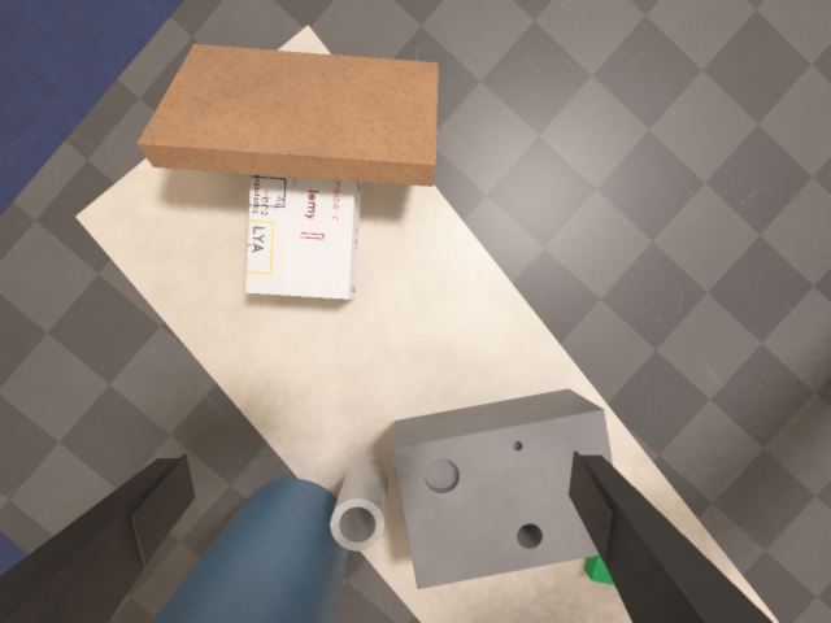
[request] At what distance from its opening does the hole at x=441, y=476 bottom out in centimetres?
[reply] 0.6
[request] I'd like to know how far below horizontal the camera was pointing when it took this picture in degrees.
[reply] 87
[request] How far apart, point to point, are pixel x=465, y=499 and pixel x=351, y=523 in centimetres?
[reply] 7.6
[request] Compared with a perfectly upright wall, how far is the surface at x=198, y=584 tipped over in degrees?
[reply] 1
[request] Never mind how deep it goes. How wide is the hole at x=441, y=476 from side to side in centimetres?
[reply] 2.1
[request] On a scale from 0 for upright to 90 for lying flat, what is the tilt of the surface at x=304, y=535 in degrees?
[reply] 0
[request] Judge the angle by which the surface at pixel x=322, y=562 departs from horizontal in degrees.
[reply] 90
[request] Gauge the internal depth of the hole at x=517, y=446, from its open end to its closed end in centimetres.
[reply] 0.5
